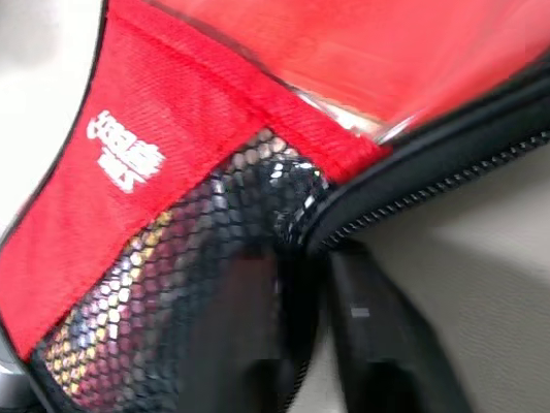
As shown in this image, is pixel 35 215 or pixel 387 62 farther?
pixel 35 215

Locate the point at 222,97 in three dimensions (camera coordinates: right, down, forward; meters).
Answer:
(-0.013, -0.027, 0.099)

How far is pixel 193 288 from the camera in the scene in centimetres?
9.6

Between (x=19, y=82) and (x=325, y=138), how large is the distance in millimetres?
190

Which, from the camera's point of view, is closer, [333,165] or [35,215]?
[333,165]

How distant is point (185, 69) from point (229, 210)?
4.1cm

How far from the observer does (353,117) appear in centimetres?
8.9

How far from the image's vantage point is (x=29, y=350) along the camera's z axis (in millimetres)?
120

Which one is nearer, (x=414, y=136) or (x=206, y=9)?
(x=414, y=136)

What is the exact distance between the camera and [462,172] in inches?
2.95

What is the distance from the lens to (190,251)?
9.8 cm

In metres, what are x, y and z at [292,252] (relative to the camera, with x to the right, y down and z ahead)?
(0.004, 0.010, 0.084)

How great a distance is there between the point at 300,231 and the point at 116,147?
0.06 metres

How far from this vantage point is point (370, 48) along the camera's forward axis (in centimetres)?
9.0

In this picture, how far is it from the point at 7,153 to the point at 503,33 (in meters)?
0.21

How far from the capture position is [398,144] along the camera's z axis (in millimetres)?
76

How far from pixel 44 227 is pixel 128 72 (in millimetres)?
57

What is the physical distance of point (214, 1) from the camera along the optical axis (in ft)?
0.38

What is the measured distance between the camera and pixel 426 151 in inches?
2.89

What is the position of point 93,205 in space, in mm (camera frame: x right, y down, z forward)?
(-53, 0, 116)
